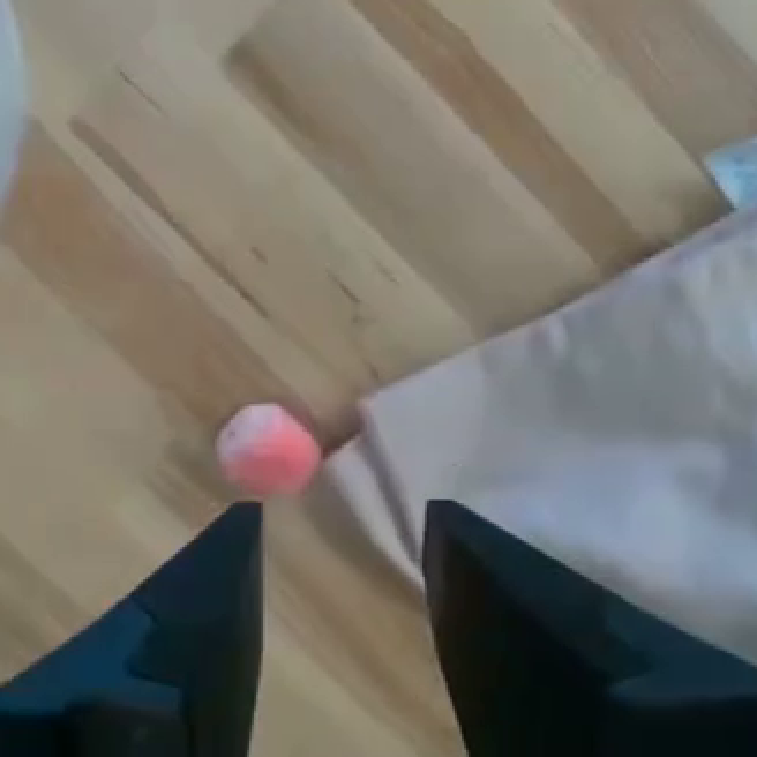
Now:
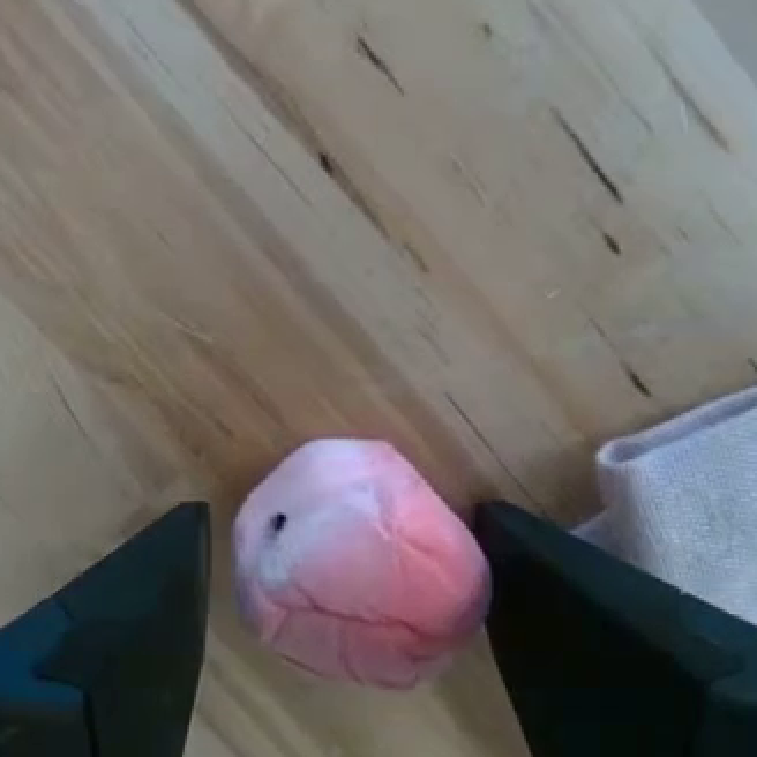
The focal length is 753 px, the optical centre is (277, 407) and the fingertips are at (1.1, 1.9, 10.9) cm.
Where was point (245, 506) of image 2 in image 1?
[220, 431]
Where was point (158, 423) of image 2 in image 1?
[181, 404]
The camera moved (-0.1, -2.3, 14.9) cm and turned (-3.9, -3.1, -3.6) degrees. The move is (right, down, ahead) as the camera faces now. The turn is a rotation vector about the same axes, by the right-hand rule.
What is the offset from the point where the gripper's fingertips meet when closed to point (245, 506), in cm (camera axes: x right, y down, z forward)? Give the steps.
Same point in image 1: (220, 431)
Lens distortion: small
Without the rotation = (220, 431) rotated by (3.9, 3.1, 3.6) degrees = (261, 377)
Parallax in y = 377 - 506 = -129 px
Pixels from centre = 377 - 407 = -30 px
Depth = (focal length * move down - pixels from centre * move ahead) / parallax = (753 * (-2.3) - (-30) * 14.9) / (-129) = (-1731.9 - (-447)) / (-129) = -1284.9 / (-129) = 10.0 cm
Right of the camera = (x - centre x) * depth / focal length = (245 - 277) * 10.0 / 753 = -0.4 cm
Down from the camera = (y - centre y) * depth / focal length = (506 - 407) * 10.0 / 753 = 1.3 cm
From the fingertips = (right, down, depth) - fingertips = (-0.4, 1.3, 10.0) - (1.1, 1.9, 10.9) = (-1.5, -0.6, -0.9) cm
Between the fingers? yes
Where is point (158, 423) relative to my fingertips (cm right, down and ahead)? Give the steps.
Same point in image 1: (181, 404)
Lens distortion: small
Without the rotation = (181, 404) rotated by (3.9, 3.1, 3.6) degrees = (224, 348)
Parallax in y = 348 - 423 = -75 px
Pixels from centre = 348 - 407 = -59 px
Depth = (focal length * move down - pixels from centre * move ahead) / parallax = (753 * (-2.3) - (-59) * 14.9) / (-75) = (-1731.9 - (-879.1)) / (-75) = -852.8 / (-75) = 11.4 cm
Right of the camera = (x - centre x) * depth / focal length = (158 - 277) * 11.4 / 753 = -1.8 cm
Down from the camera = (y - centre y) * depth / focal length = (423 - 407) * 11.4 / 753 = 0.2 cm
From the fingertips = (right, down, depth) - fingertips = (-1.8, 0.2, 11.4) - (1.1, 1.9, 10.9) = (-2.9, -1.7, 0.5) cm
Between the fingers? maybe
